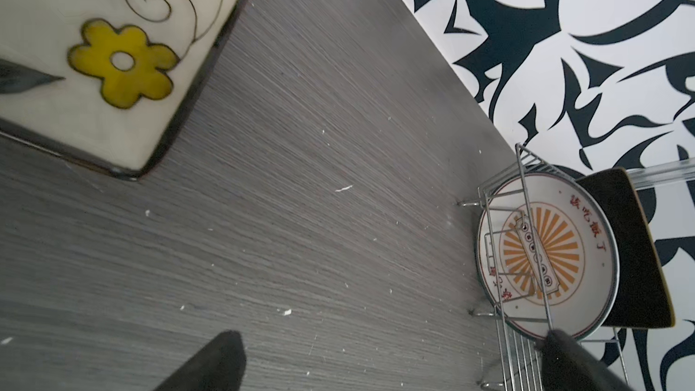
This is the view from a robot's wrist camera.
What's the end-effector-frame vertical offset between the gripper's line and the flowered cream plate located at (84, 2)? 0.089 meters up
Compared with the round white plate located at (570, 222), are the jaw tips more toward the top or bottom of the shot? bottom
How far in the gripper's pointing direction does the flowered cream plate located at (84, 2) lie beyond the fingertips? 0.130 meters
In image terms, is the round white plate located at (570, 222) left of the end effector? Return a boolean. false
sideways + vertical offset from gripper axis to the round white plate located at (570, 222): 0.224 meters right / 0.132 meters down
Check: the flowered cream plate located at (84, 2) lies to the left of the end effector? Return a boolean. true
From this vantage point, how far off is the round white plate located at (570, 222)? 0.378 meters
